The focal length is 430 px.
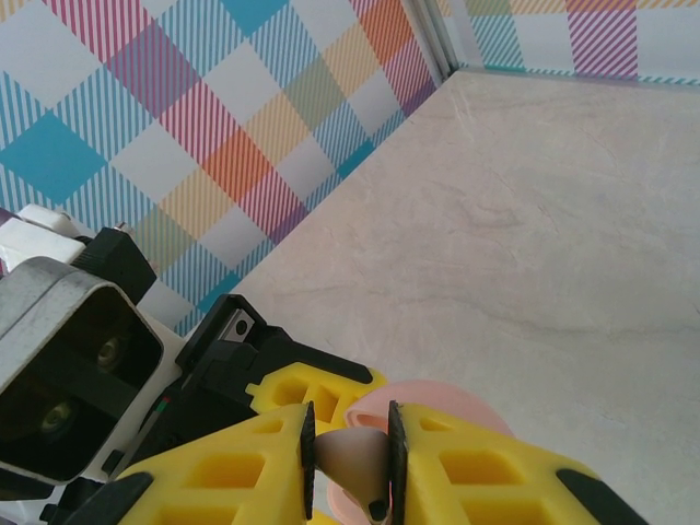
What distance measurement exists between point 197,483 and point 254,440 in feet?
0.04

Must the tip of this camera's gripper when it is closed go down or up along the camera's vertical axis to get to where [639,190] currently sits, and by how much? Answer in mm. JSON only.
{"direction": "up", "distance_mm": 111}

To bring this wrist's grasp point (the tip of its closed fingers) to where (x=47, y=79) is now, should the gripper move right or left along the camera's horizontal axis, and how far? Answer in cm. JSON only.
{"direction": "left", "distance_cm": 35.9}

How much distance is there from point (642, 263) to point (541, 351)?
0.413 ft

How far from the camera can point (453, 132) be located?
656 mm

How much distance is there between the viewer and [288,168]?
731mm

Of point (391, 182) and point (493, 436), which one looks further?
point (391, 182)

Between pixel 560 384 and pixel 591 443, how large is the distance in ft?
0.17

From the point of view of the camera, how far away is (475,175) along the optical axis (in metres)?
0.58

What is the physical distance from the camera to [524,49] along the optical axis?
0.66 meters

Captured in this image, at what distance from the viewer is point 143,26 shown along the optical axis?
1.775 ft

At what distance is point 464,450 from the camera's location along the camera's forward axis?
6.9cm

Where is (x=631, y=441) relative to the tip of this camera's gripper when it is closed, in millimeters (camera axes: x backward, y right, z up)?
(-228, 215, -98)

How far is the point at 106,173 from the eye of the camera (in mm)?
584

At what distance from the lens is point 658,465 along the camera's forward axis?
1.001 feet

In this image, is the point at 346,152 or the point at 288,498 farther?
the point at 346,152

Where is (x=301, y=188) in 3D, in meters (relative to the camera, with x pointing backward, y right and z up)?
(-0.762, -0.077, 0.133)

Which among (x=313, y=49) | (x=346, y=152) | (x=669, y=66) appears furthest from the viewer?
(x=346, y=152)

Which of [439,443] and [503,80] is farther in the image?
[503,80]

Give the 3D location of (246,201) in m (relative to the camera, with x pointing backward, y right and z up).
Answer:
(-0.715, -0.163, 0.103)

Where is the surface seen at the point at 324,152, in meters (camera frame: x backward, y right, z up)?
(-0.756, -0.036, 0.196)

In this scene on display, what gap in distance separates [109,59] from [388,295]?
458 millimetres

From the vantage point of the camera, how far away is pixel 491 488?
0.191 ft

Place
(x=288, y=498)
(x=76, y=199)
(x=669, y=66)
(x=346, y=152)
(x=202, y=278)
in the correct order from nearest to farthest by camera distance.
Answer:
(x=288, y=498) → (x=669, y=66) → (x=76, y=199) → (x=202, y=278) → (x=346, y=152)

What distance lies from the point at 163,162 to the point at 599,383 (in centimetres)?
59.6

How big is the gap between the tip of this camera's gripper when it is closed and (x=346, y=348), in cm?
42.1

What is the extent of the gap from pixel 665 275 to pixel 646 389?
0.11m
